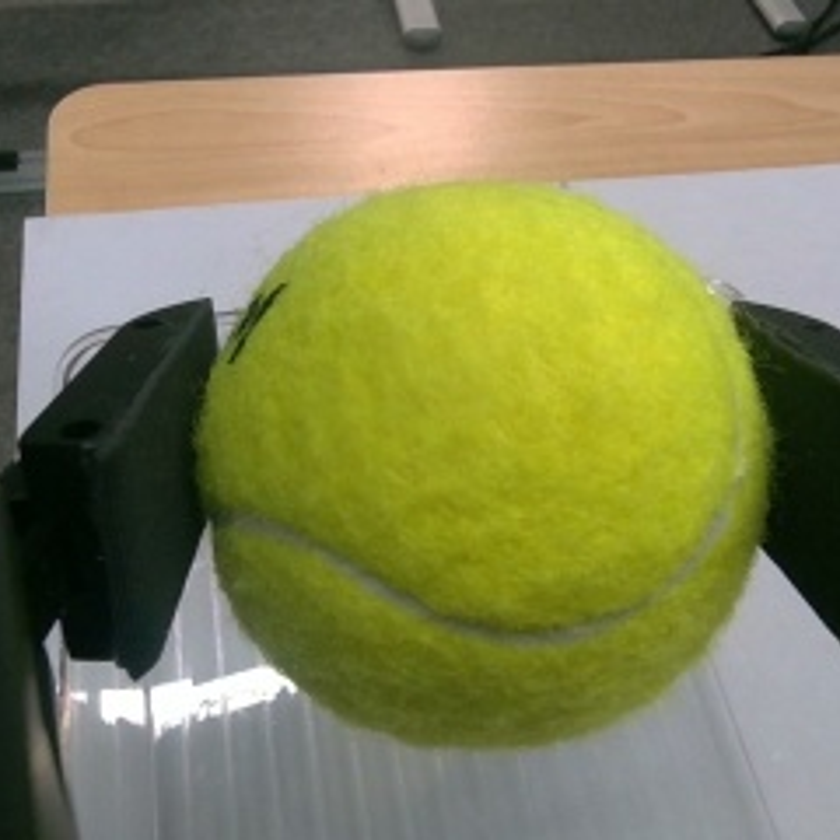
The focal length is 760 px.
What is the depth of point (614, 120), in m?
0.364
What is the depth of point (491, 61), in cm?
143.0
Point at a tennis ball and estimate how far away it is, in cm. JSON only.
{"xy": [484, 439], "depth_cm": 7.5}
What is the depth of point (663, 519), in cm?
7.8
